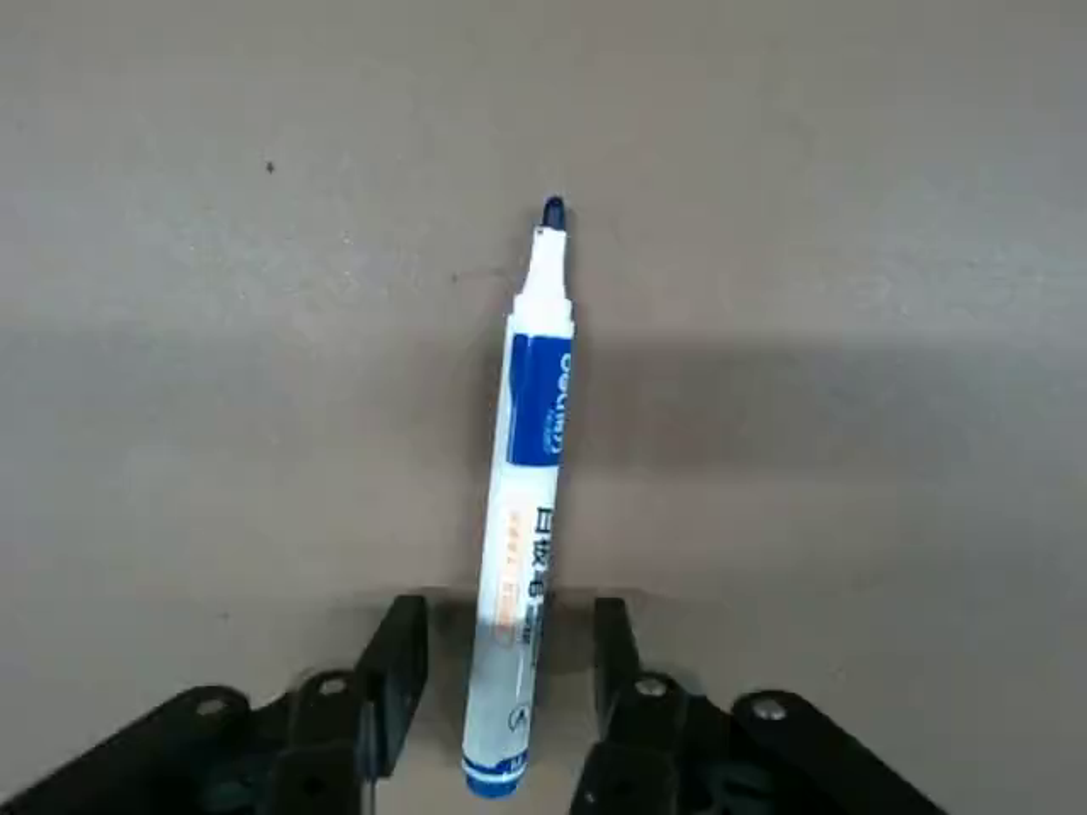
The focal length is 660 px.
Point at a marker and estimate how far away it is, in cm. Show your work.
Position in the image: (527, 510)
Edges: (489, 494), (554, 501)
Span in pixels = sqrt((554 - 489)**2 + (501 - 494)**2) = 65 px
True span ~ 1.5 cm
Distance from the camera = focal length * true span / span in pixels = 660 * 1.5 / 65 = 15.2 cm
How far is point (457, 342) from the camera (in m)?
0.154
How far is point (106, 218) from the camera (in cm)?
15.0
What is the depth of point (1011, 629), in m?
0.164
